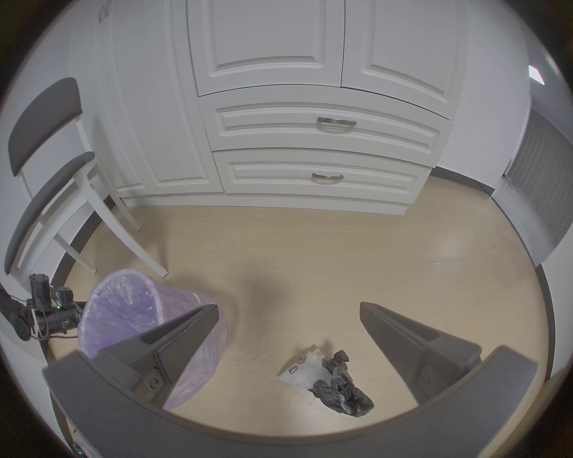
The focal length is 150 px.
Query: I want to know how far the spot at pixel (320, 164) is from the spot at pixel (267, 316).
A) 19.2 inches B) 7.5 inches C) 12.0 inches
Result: A) 19.2 inches
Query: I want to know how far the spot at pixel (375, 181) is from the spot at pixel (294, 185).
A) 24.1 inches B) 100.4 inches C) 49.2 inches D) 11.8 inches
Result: D) 11.8 inches
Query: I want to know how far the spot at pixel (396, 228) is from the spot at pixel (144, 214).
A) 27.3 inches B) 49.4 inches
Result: B) 49.4 inches
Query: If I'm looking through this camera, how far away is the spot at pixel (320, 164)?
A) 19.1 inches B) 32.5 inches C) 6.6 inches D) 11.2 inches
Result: A) 19.1 inches
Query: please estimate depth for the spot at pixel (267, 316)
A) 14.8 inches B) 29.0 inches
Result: A) 14.8 inches
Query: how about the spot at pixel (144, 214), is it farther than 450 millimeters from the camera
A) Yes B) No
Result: A) Yes
